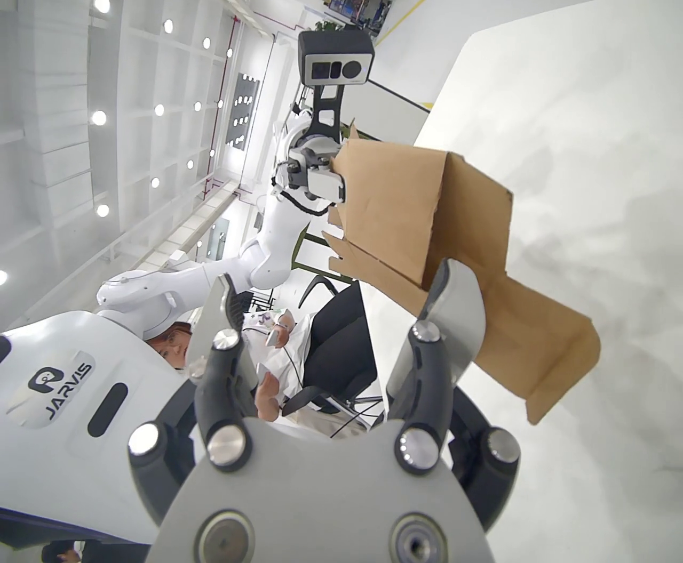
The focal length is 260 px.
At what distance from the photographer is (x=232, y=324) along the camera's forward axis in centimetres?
9.3

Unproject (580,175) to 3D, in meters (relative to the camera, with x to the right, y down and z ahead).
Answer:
(0.233, -0.087, 0.224)

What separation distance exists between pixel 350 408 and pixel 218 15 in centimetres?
756.0

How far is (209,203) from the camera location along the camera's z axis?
6.42m

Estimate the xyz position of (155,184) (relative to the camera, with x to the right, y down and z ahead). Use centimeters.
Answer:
(-384.8, -175.5, 519.0)

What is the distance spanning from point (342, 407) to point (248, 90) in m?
7.15

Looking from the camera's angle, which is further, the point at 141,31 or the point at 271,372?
the point at 141,31

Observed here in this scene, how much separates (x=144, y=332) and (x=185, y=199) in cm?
677.2

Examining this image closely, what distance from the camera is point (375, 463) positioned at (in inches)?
2.19

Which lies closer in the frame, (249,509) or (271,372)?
(249,509)

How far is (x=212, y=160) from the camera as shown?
6576 millimetres

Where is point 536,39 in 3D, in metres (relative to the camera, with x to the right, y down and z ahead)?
(0.267, -0.302, 0.301)

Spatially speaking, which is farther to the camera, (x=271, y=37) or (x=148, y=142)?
(x=271, y=37)

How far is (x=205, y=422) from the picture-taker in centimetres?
6.2

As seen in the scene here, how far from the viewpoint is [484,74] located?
1.271 ft

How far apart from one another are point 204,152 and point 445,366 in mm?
7771

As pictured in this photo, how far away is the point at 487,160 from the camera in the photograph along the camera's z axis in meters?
0.35

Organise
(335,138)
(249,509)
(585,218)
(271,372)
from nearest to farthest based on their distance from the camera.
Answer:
(249,509)
(585,218)
(335,138)
(271,372)

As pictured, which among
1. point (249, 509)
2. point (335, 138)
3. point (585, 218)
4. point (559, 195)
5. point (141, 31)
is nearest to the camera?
point (249, 509)

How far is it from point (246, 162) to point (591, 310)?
735.8cm

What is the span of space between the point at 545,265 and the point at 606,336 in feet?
0.27

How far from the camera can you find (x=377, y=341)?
1.719 feet

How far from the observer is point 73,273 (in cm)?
384.0
